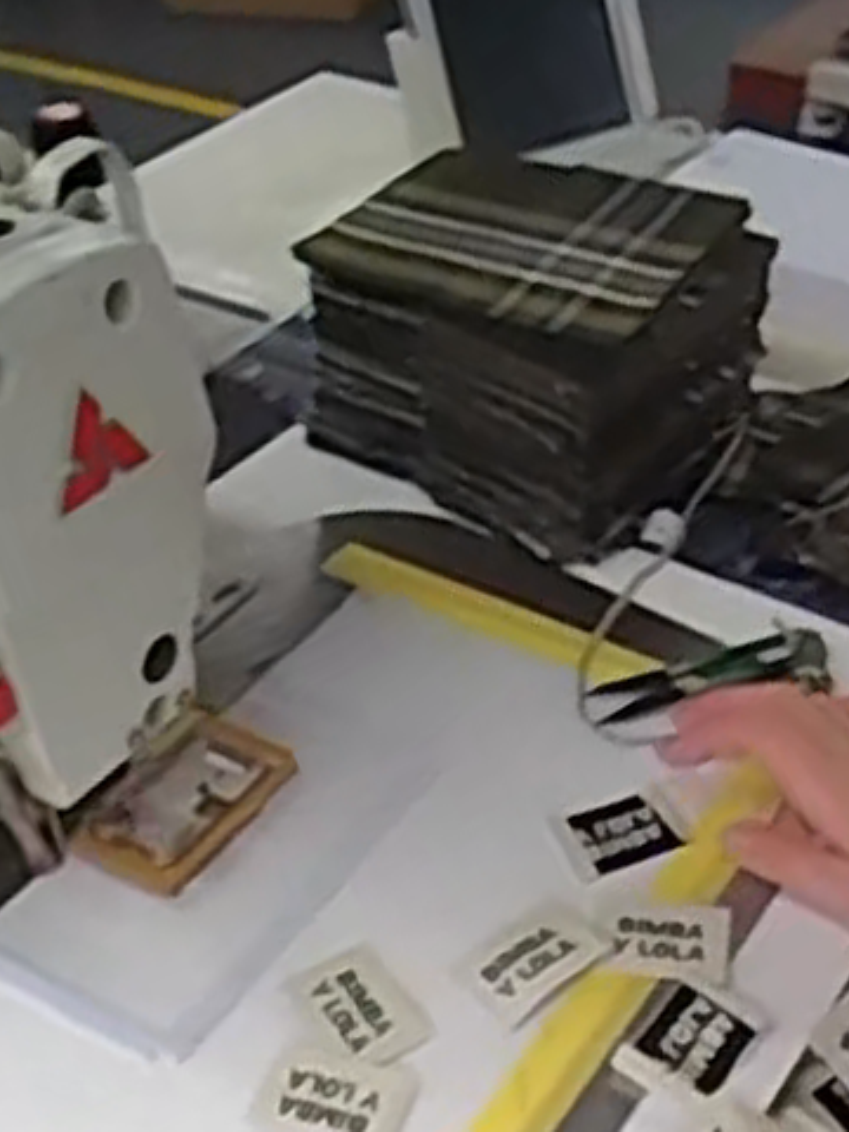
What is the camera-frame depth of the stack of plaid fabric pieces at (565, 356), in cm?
84.1
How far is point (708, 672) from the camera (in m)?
0.720
